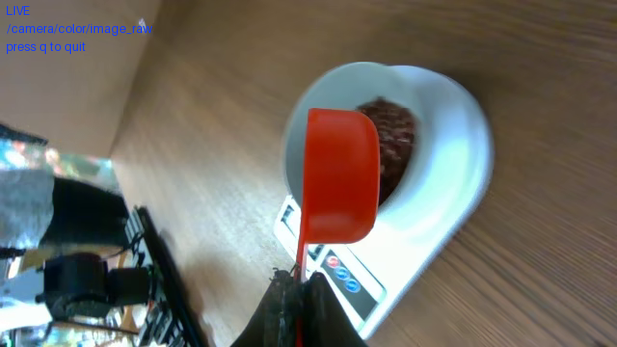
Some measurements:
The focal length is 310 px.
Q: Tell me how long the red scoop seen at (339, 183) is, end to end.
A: 4.8 cm
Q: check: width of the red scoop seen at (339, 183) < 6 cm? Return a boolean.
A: true
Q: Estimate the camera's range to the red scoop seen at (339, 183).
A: 10.1 cm
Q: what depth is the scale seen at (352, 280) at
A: 27.7 cm
